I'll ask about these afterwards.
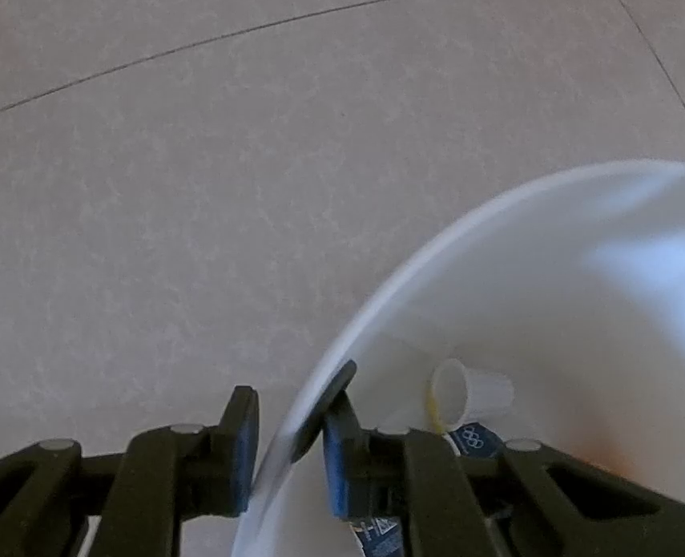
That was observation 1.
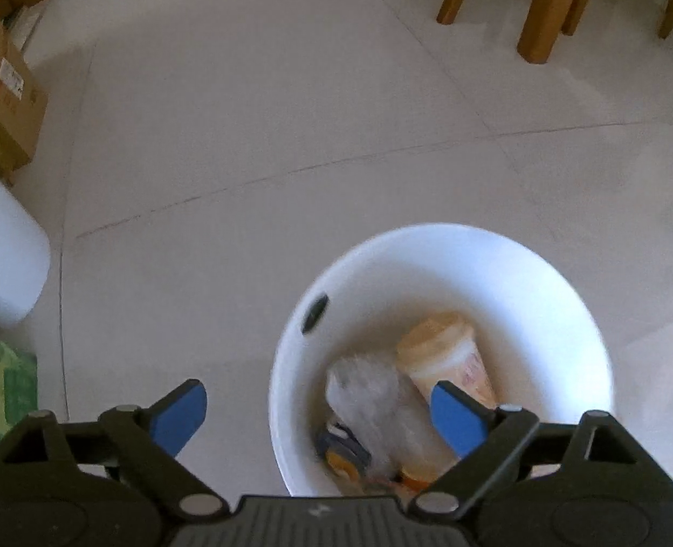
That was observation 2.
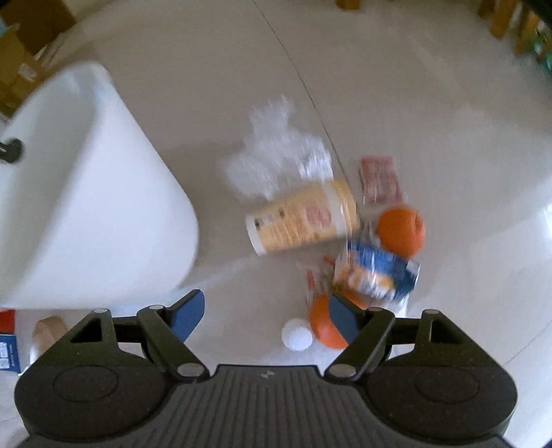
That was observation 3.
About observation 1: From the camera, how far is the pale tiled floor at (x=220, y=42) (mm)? Approximately 396 millimetres.
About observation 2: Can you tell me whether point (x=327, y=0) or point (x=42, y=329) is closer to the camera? Point (x=42, y=329) is in front.
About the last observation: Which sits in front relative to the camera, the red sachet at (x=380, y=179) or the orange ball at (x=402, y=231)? Looks like the orange ball.
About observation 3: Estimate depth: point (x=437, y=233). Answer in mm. Point (x=437, y=233) sits about 341 millimetres away.
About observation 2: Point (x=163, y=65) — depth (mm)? Around 657 millimetres.
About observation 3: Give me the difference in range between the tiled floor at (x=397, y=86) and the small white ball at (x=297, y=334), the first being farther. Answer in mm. That's about 100 millimetres.
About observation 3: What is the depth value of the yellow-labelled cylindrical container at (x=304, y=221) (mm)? Its depth is about 300 millimetres.
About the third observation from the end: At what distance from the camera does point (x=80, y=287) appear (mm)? The depth is 344 millimetres.
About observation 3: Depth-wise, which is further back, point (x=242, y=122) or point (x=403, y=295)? Point (x=242, y=122) sits farther back.
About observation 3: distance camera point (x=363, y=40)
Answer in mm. Close to 439 millimetres.
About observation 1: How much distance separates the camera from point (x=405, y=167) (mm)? Maybe 382 millimetres.
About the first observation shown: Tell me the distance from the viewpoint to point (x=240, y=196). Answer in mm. Estimated at 367 millimetres.
